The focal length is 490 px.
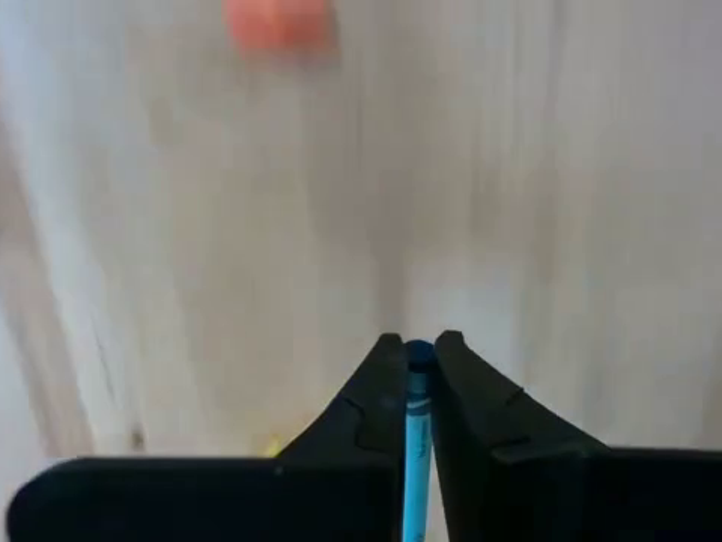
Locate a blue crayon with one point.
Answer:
[414,429]

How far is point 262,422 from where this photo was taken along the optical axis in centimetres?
16.5

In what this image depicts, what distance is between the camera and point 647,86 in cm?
12.0

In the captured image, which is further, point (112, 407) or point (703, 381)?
point (112, 407)

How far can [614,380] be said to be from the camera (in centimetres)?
14.6

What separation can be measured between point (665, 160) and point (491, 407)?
9.4 centimetres

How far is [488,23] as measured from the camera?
0.392ft

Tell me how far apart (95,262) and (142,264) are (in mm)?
15

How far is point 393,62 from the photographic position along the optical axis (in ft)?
0.410

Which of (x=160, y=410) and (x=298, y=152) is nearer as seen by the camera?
(x=298, y=152)

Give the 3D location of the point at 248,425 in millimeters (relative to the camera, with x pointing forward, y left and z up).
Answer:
(166, 38, -52)

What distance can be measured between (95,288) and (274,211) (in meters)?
0.065

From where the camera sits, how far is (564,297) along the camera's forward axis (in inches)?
5.49

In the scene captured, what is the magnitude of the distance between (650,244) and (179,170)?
0.438ft

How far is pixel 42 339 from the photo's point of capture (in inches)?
6.44

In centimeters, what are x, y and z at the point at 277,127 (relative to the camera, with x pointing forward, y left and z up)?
(13.3, 2.3, 3.9)

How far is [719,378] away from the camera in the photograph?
142 mm

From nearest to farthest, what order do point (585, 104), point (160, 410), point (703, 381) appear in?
1. point (585, 104)
2. point (703, 381)
3. point (160, 410)
